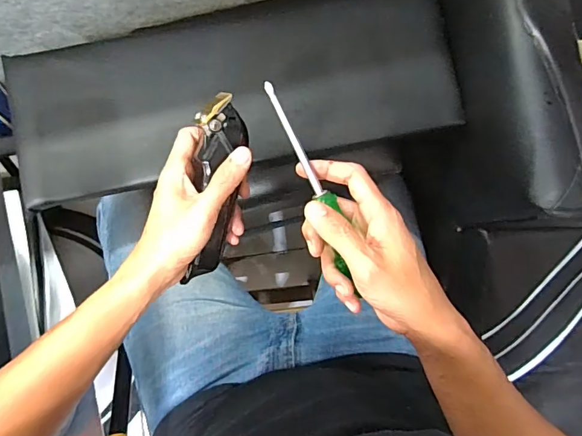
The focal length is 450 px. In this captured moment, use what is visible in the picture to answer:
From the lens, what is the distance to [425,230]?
0.78m

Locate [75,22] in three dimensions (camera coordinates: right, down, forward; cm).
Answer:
(-34.9, -31.9, 70.8)

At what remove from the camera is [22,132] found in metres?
0.58

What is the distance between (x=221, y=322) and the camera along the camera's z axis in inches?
24.50

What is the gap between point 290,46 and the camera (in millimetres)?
559

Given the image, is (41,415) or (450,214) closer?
(41,415)

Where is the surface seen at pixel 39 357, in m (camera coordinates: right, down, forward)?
(-0.199, 0.110, 0.356)

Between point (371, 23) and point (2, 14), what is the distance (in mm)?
548

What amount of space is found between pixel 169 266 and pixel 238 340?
0.26 meters

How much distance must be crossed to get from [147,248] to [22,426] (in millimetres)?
164

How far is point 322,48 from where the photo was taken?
562 millimetres

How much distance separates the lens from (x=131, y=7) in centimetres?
68.0

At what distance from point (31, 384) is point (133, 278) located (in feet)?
0.36

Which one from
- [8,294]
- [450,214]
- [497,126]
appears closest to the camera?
[8,294]

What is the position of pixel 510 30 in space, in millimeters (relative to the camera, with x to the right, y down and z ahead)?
(251, -216, 505)

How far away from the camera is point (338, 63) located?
56.6cm

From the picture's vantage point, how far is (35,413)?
35.8cm

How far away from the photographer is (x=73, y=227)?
1150mm

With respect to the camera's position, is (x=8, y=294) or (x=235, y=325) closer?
(x=8, y=294)

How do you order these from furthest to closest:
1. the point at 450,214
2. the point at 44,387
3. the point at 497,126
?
the point at 450,214, the point at 497,126, the point at 44,387

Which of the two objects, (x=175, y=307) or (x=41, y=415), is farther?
(x=175, y=307)

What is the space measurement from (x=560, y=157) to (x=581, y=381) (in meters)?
0.47

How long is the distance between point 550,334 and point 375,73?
480 mm
